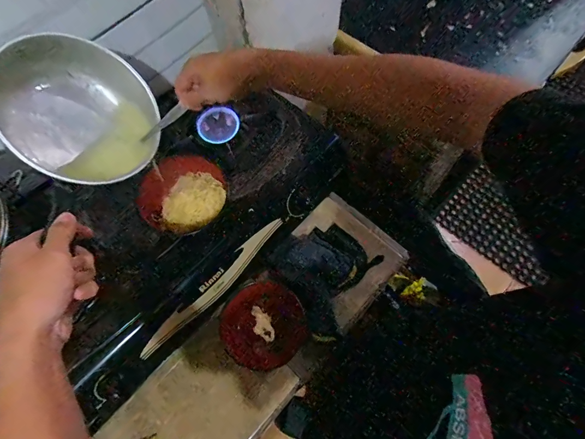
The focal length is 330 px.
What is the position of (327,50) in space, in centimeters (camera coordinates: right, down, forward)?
(9.2, -44.2, 86.7)

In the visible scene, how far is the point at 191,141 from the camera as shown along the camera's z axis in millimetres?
636

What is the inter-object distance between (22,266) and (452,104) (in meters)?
0.548

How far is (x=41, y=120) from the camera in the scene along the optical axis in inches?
17.82

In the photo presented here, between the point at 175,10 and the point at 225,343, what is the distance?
0.648 meters

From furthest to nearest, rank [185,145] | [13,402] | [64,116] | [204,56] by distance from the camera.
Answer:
1. [185,145]
2. [64,116]
3. [204,56]
4. [13,402]

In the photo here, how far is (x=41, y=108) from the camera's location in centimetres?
45.3

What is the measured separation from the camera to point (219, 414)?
0.596 metres

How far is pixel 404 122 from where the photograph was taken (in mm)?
566

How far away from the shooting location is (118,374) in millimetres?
519

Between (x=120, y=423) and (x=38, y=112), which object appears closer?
(x=38, y=112)

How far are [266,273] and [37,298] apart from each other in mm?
408

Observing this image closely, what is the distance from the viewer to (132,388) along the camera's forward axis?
0.522 metres

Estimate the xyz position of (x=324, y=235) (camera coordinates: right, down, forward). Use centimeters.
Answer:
(6.5, 3.2, 67.9)

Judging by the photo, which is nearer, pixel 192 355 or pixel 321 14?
pixel 192 355

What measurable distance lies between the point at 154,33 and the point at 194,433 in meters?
0.764

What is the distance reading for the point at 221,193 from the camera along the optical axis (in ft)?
1.761

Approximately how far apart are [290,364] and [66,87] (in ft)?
1.857

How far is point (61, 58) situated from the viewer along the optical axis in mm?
463

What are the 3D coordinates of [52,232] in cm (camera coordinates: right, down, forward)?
(-22.2, 1.2, 30.7)

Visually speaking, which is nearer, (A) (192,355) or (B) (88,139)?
(B) (88,139)

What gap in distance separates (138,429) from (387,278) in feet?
1.672

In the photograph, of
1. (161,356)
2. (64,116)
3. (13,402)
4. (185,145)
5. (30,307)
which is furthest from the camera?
(185,145)
